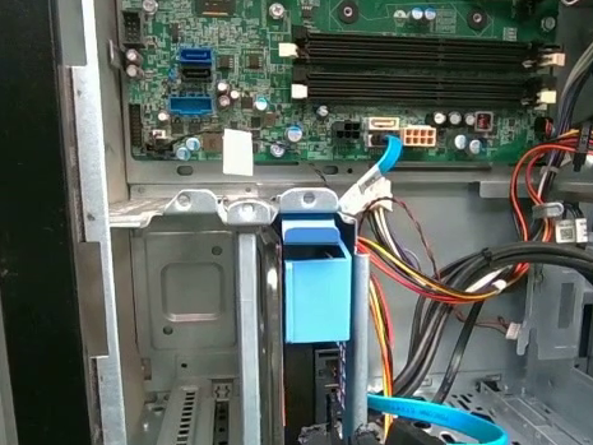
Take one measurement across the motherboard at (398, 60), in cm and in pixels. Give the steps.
Real span ≈ 23.8 cm
Edge pixels: (124, 60), (557, 60)
Apparent span = 557 - 124 = 433 px
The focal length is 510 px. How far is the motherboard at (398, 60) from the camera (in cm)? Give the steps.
Distance from the camera = focal length · real span / apparent span = 510 · 23.8 / 433 = 28.0 cm
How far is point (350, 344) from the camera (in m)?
0.169
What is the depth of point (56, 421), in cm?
13.5
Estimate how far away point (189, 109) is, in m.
0.274
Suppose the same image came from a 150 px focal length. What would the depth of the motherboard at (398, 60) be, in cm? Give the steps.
Distance from the camera = focal length · real span / apparent span = 150 · 23.8 / 433 = 8.2 cm
